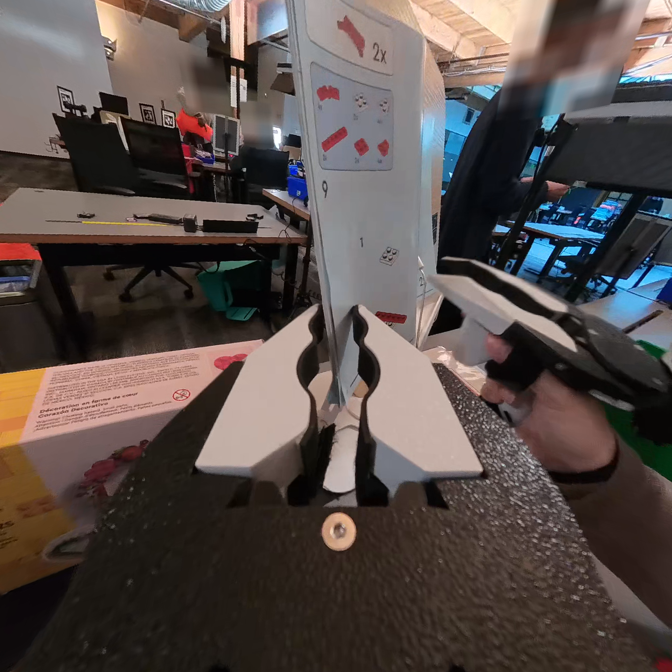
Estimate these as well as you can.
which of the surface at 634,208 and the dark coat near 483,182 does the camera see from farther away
the surface at 634,208
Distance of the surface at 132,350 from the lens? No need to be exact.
1555 mm
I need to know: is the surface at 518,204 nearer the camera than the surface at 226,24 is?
yes
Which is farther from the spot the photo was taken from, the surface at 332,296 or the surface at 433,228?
the surface at 433,228
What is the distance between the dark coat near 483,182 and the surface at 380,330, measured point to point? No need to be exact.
1001 mm
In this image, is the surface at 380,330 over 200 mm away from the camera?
no
